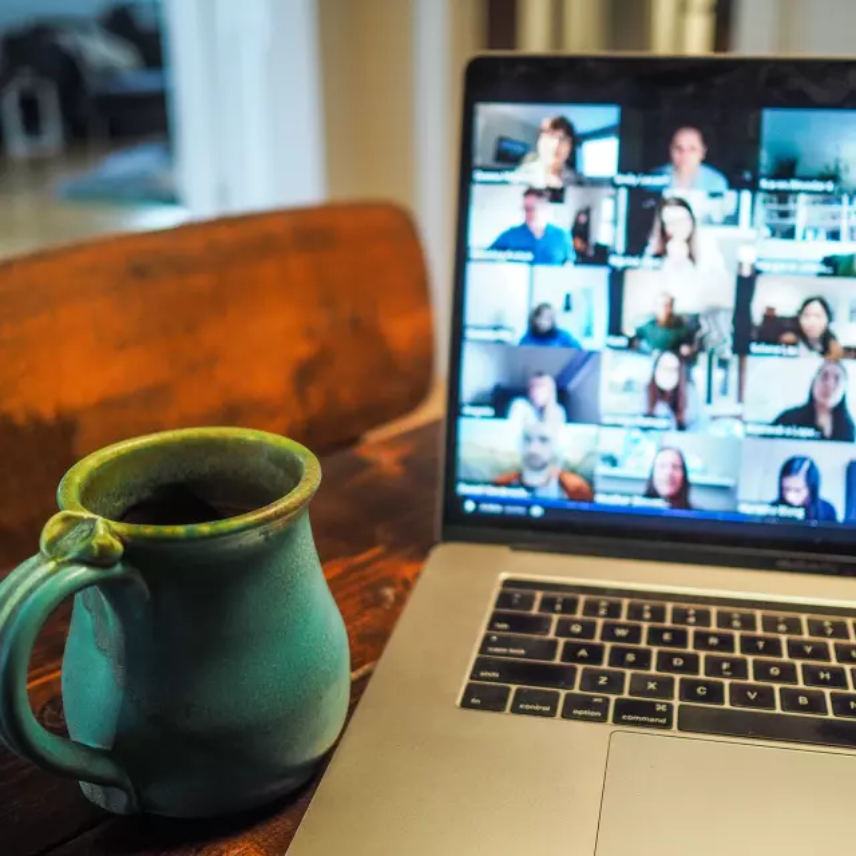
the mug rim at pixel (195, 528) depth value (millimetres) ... 515
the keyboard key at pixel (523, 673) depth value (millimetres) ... 614
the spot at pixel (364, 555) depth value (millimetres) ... 745
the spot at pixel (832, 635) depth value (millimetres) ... 630
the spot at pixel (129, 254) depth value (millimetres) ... 898
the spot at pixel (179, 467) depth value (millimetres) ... 584
